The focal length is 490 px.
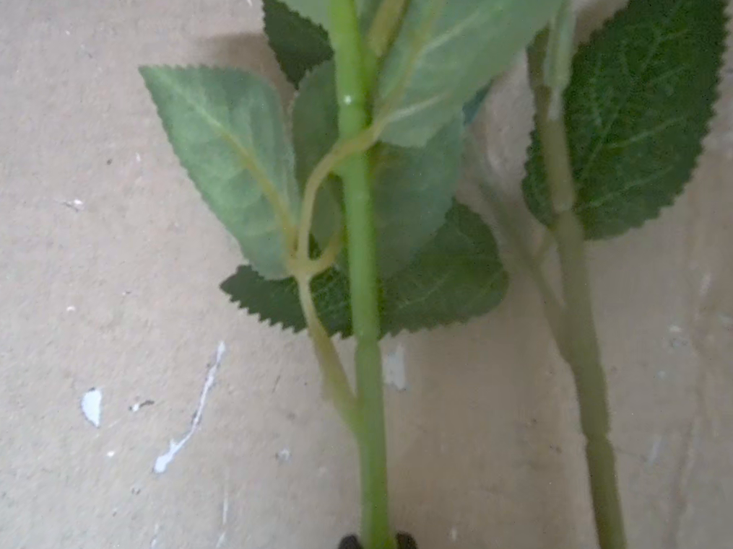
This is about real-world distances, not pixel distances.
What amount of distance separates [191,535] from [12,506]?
46 millimetres

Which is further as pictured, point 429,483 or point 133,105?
point 133,105

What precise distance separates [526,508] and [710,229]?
0.064m

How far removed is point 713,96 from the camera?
9.7 centimetres

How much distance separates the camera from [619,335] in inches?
3.81

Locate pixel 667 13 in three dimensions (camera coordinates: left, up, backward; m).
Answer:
(-0.058, 0.047, -0.094)

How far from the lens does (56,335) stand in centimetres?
11.8

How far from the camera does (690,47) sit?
9.3cm

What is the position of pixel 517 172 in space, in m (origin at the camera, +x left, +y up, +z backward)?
(-0.033, 0.020, -0.105)

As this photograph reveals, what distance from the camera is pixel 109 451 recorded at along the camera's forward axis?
0.112 metres

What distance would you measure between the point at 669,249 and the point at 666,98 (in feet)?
0.090

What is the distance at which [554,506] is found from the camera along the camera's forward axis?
3.70 inches

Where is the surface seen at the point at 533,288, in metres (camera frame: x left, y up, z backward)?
(-0.035, -0.003, -0.101)

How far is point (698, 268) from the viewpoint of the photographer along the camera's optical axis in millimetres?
96

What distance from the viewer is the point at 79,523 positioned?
0.363ft

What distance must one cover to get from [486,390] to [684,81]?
67 millimetres

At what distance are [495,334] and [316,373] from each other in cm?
3.9

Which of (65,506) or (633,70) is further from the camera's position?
(65,506)

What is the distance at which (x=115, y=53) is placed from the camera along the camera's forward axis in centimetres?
12.7

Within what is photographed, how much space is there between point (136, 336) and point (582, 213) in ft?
0.338

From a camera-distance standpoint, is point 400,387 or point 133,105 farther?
point 133,105
